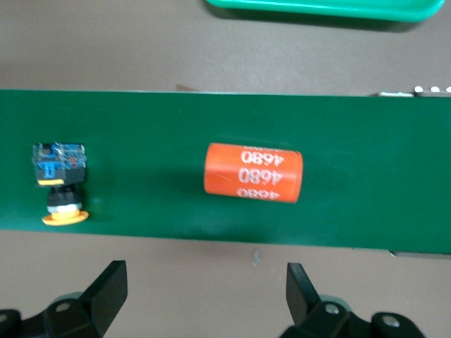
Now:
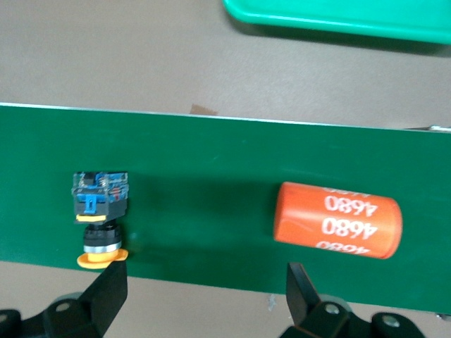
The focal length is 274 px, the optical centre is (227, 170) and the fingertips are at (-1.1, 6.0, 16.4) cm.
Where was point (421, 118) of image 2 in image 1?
[378, 86]
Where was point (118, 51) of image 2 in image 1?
[105, 38]
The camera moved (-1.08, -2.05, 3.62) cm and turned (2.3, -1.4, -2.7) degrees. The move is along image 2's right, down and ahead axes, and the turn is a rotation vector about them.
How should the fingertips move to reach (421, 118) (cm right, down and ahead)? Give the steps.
Same point in image 1: (378, 86)
Lens distortion: small
Corrected for the turn = (378, 86) rotated by (-2.3, 1.4, 2.7) degrees = (389, 104)
Disparity in x = 389 − 421 = -32 px
Pixels from centre = 389 − 227 = 162 px
Depth = (focal length × move right − pixels from centre × move ahead) / disparity = (274 × (-1.08) − 162 × 3.62) / (-32) = (-295.92 − 586.44) / (-32) = -882.36 / (-32) = 27.6 cm
Right of the camera ≈ 19.9 cm
Down from the camera ≈ -5.3 cm
Offset = (right, down, depth) − fingertips = (19.9, -5.3, 27.6) − (-1.1, 6.0, 16.4) = (21.0, -11.3, 11.2) cm
Between the fingers? no
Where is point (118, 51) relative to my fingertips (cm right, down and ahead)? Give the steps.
Same point in image 1: (105, 38)
Lens distortion: small
Corrected for the turn = (105, 38) rotated by (-2.3, 1.4, 2.7) degrees = (121, 47)
Disparity in y = 47 − 51 = -4 px, too small to triangulate
Depth ≈ 29.5 cm
Right of the camera = (x − centre x) × depth / focal length = (118 − 227) × 29.5 / 274 = -11.7 cm
Down from the camera = (y − centre y) × depth / focal length = (51 − 170) × 29.5 / 274 = -12.8 cm
Offset = (right, down, depth) − fingertips = (-11.7, -12.8, 29.5) − (-1.1, 6.0, 16.4) = (-10.6, -18.8, 13.1) cm
Between the fingers? no
